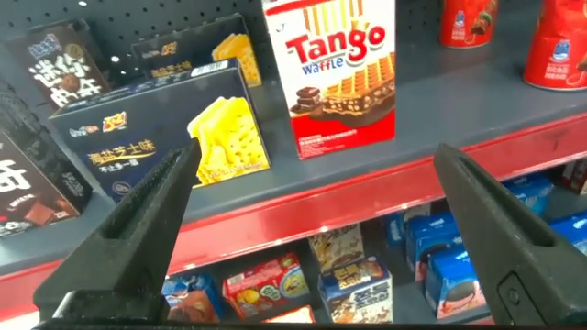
Q: Could you figure out which of the spot at (x=484, y=16) and the spot at (x=269, y=139) is farther away?
A. the spot at (x=269, y=139)
B. the spot at (x=484, y=16)
A: B
Q: From this vantage point, how far off is the spot at (x=350, y=250)?
A. 15.2 cm
B. 31.4 cm
C. 64.9 cm
A: C
Q: What's the 3D distance the spot at (x=60, y=288) to the spot at (x=415, y=147)?
A. 12.6 cm
B. 42.8 cm
C. 18.9 cm
D. 28.5 cm
A: D
Q: Range to the spot at (x=415, y=147)?
A. 29.2 cm
B. 48.4 cm
C. 10.6 cm
D. 17.6 cm
A: A
Q: camera to the spot at (x=293, y=288) distance pls
A. 37.6 cm
B. 60.8 cm
A: B
Q: Is the spot at (x=430, y=49) less than 100 cm away from where the picture was taken?
A. Yes
B. No
A: A
Q: Let me know the depth of the spot at (x=60, y=288).
A. 10.1 cm
B. 6.5 cm
C. 24.2 cm
D. 15.6 cm
A: B
